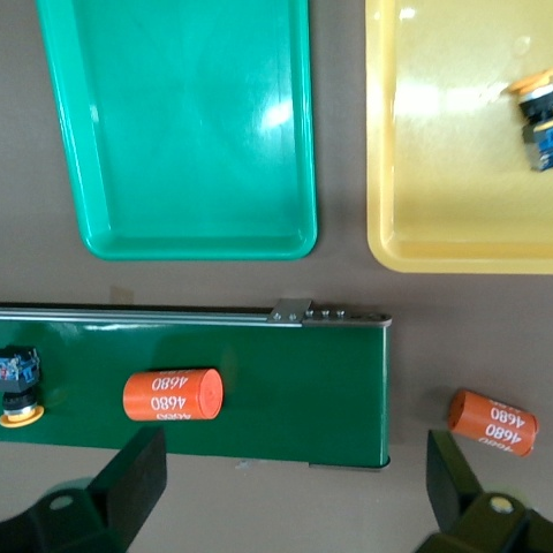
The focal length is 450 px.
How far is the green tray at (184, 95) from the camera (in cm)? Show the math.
True size ≈ 25.0 cm
Opposite edges: (61, 130), (311, 128)
Size in the image = √((311 − 61)² + (130 − 128)²) = 250 px
Depth = focal length × true size ÷ size in the image = 450 × 25.0 ÷ 250 = 45.0 cm
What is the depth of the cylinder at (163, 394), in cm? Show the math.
True size ≈ 9.6 cm
Opposite edges: (123, 394), (222, 394)
Size in the image = 222 − 123 = 99 px
Depth = focal length × true size ÷ size in the image = 450 × 9.6 ÷ 99 = 43.6 cm
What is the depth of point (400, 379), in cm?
48.6
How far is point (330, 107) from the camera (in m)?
0.417
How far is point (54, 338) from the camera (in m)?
0.452
